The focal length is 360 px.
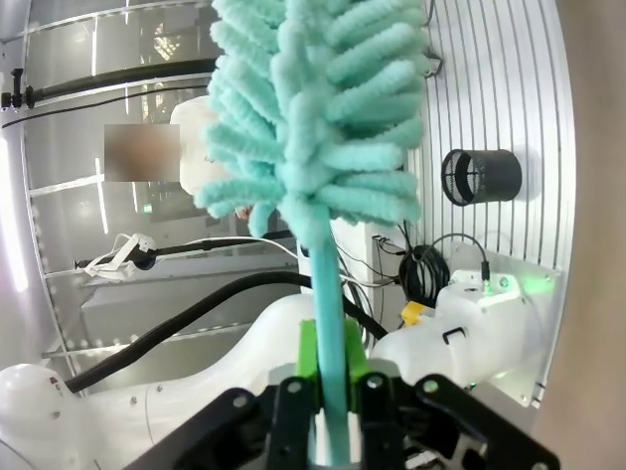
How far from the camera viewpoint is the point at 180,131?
1.332 metres

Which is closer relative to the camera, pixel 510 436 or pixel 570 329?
pixel 510 436

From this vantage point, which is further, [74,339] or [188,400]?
[74,339]

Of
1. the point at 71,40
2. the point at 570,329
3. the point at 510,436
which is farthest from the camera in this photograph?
the point at 71,40

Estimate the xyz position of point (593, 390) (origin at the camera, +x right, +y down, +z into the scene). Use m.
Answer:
(0.266, 0.145, 0.239)

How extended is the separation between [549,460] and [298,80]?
0.430 feet

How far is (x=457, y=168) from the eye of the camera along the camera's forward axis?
0.479m

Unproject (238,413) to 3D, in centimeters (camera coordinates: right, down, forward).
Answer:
(-2.2, 5.4, 9.6)

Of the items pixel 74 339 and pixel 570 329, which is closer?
pixel 570 329

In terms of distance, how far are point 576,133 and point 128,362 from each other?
0.546 meters

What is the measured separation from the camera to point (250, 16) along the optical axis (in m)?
0.103

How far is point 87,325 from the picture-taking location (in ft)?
7.260

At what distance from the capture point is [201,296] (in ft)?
8.213

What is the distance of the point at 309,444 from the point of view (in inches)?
3.41

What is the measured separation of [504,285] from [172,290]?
2.375 m

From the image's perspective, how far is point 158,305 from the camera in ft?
7.882

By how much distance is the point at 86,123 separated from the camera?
197.8 cm

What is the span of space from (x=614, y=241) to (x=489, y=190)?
0.246m

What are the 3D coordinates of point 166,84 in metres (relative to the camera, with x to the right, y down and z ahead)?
(-0.988, -1.019, 2.126)

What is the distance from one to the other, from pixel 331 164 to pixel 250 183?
0.029 m

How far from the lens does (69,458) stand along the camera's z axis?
249 millimetres

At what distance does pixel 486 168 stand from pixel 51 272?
2.645m

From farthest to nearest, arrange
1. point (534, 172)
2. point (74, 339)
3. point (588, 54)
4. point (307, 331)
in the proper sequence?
1. point (74, 339)
2. point (534, 172)
3. point (588, 54)
4. point (307, 331)
